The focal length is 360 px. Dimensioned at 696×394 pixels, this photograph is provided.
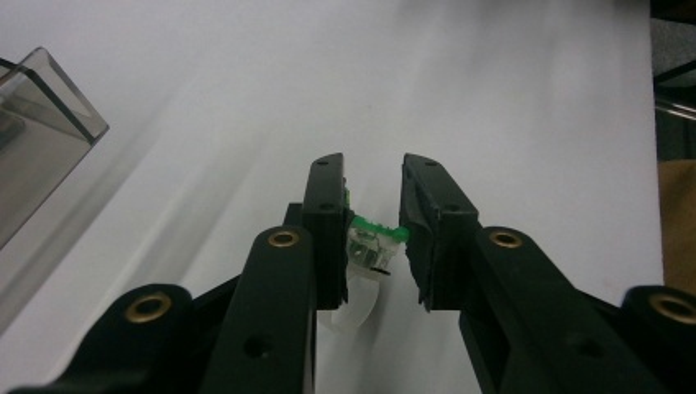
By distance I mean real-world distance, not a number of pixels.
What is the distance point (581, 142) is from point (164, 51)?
0.20m

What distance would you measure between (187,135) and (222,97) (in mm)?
24

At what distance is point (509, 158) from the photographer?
147 millimetres

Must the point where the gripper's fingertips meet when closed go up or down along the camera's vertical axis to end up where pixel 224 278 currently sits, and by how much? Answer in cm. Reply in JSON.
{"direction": "down", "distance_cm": 2.6}

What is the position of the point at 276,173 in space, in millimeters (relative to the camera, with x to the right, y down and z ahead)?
(-28, -10, 142)

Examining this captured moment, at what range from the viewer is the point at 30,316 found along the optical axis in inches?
4.49

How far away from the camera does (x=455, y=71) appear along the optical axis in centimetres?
17.1

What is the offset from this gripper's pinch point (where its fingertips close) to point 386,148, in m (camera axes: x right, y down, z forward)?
(0.006, -0.022, 0.036)

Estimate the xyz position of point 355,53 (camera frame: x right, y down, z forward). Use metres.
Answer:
(0.004, -0.071, 0.176)

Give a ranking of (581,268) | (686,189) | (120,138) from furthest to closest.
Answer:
(686,189)
(120,138)
(581,268)

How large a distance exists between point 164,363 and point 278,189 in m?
0.09

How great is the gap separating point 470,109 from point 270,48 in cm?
10.1

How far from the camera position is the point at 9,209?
0.09m

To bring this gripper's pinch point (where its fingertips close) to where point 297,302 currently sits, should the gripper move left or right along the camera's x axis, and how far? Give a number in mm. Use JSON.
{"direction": "left", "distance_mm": 18}

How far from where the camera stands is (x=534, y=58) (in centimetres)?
17.6

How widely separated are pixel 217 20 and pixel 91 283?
0.14 m

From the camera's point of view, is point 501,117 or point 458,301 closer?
point 458,301

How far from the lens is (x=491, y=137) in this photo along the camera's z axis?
152mm

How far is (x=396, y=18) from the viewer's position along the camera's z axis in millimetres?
189

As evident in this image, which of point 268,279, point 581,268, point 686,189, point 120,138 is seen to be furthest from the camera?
point 686,189

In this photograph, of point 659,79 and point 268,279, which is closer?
point 268,279

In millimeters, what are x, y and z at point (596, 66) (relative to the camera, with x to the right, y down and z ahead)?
(122, -64, 174)

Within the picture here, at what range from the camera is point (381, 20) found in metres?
0.19

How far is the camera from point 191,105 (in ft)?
0.52

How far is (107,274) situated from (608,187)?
0.19 metres

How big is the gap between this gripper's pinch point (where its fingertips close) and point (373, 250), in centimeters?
2.4

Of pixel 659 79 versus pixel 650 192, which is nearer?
pixel 650 192
